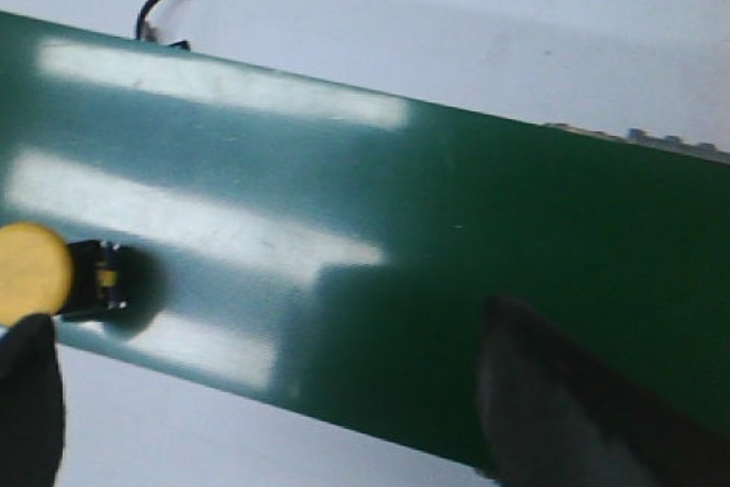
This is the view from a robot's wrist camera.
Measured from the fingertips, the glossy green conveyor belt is 8.5 in away.
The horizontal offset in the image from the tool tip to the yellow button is 3.6 in left.
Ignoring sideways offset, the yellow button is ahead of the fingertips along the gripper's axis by 5.7 in.
